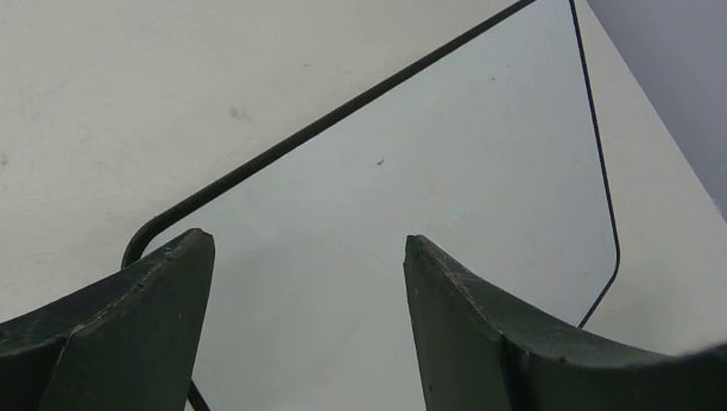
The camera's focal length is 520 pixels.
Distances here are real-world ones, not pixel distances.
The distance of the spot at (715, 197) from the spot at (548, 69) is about 48.4 cm.
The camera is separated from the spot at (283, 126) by 48.3 cm.
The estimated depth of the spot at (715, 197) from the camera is 74.8 cm.
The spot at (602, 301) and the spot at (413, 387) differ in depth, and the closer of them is the spot at (413, 387).
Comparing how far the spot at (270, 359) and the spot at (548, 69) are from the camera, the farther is the spot at (548, 69).
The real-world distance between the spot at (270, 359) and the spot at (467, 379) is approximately 18.3 cm.
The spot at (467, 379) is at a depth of 8.9 cm.
